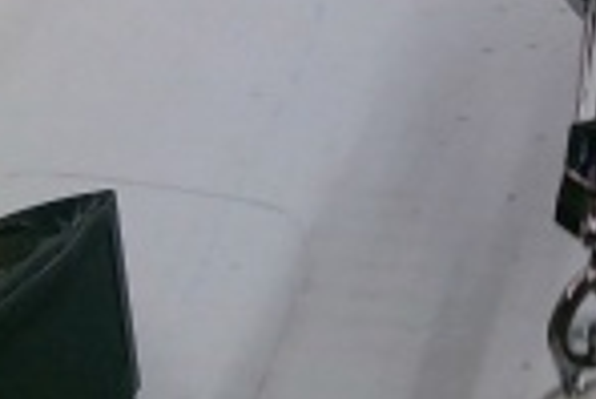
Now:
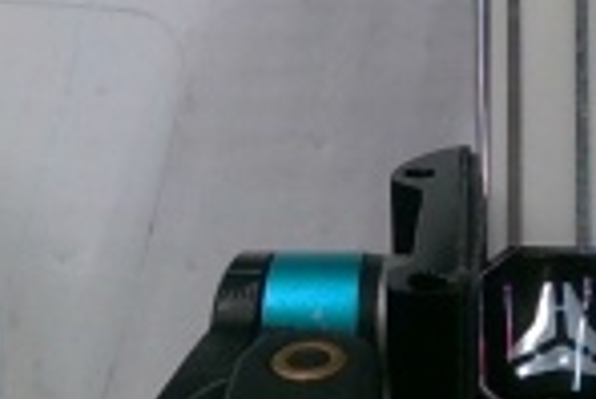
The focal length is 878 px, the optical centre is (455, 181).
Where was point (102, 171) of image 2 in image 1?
[225, 332]
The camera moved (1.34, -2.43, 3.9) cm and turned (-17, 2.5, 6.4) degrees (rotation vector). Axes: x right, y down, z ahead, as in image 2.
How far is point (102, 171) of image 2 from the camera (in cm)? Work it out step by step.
Same point in image 1: (225, 332)
Lens distortion: small
Corrected for the turn = (225, 332) rotated by (17, -2.5, -6.4) degrees = (190, 97)
Parallax in x = 190 − 102 = 88 px
Pixels from centre = 190 − 455 = -265 px
Depth = (focal length × move right − pixels from centre × move ahead) / parallax = (878 × 1.34 − (-265) × 3.9) / 88 = (1176.52 − (-1033.5)) / 88 = 2210.02 / 88 = 25.1 cm
